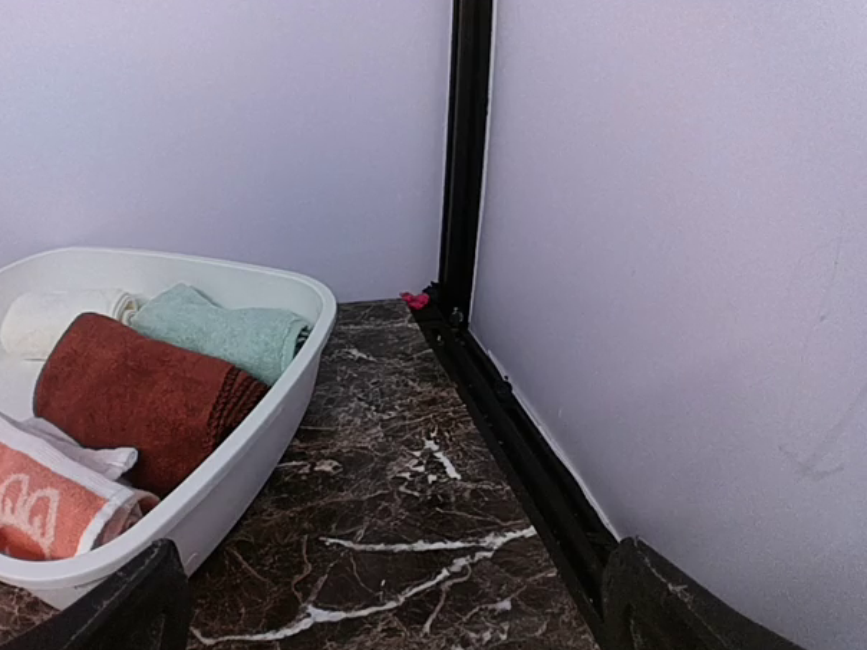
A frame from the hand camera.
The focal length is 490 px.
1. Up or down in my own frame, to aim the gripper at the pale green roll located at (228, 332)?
down
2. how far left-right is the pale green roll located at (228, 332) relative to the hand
left 0.108 m
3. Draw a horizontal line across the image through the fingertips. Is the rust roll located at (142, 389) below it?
no
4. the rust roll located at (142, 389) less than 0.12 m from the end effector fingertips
no
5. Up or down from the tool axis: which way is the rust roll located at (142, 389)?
down
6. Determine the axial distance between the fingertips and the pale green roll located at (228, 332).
0.211 m
